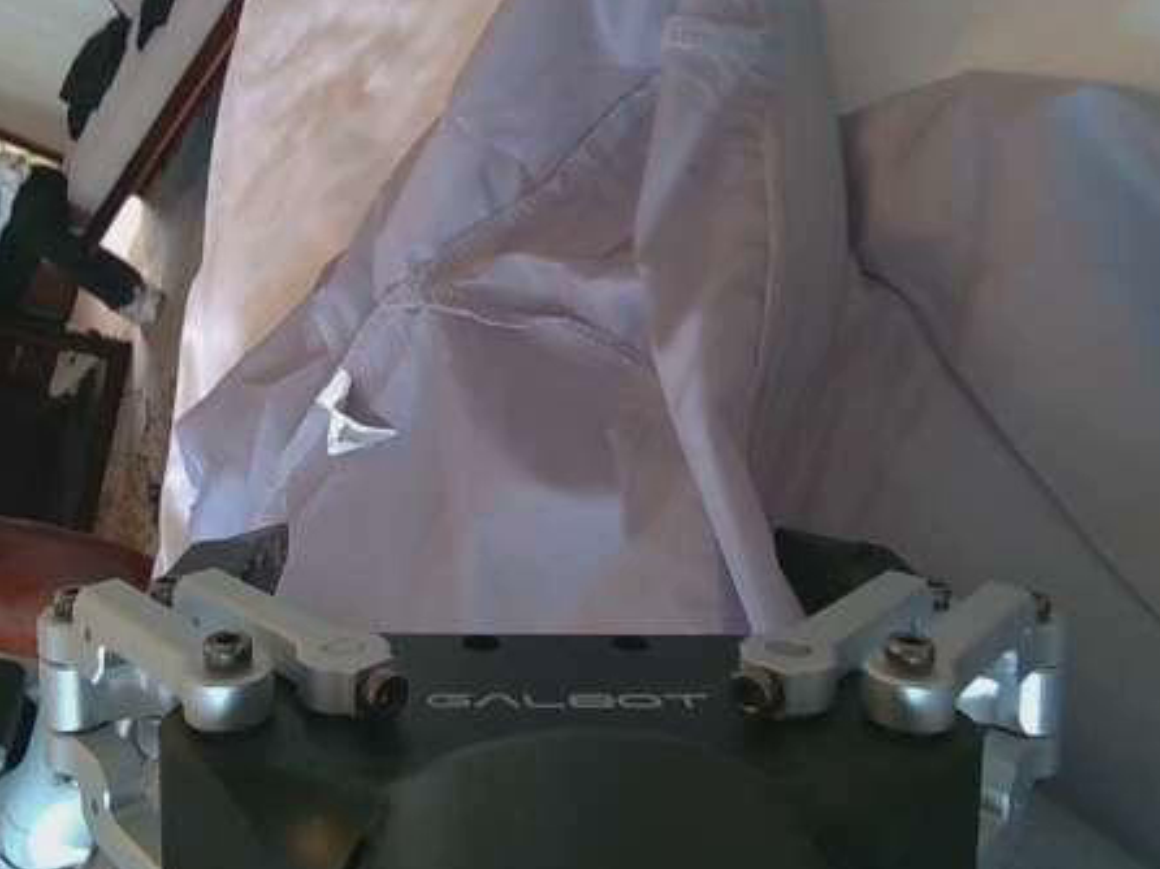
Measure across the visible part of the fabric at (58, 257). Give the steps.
Actual size ≈ 48.4 cm
Edge pixels: (3, 229), (133, 295)
Size in pixels = √((133 − 3)² + (295 − 229)²) = 146 px
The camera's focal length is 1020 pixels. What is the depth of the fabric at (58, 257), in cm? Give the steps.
Distance from the camera = focal length × actual size ÷ size in pixels = 1020 × 48.4 ÷ 146 = 338.1 cm
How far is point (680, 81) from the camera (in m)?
0.28
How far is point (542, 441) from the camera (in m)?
0.30
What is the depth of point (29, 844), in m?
2.06
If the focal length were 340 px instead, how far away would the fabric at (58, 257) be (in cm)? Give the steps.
Distance from the camera = focal length × actual size ÷ size in pixels = 340 × 48.4 ÷ 146 = 112.7 cm
